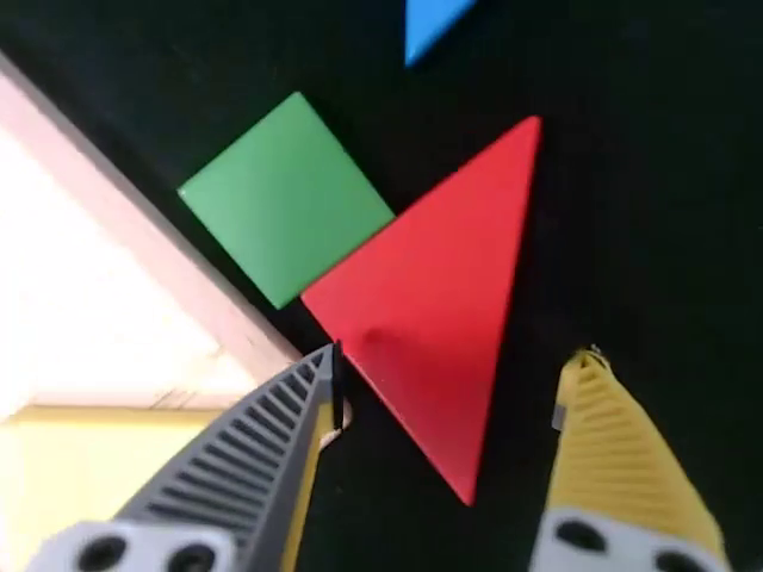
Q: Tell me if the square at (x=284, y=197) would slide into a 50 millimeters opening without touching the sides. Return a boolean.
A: true
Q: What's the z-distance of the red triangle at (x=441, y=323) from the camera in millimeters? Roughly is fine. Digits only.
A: 128
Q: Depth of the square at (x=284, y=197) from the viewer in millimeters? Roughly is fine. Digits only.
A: 121
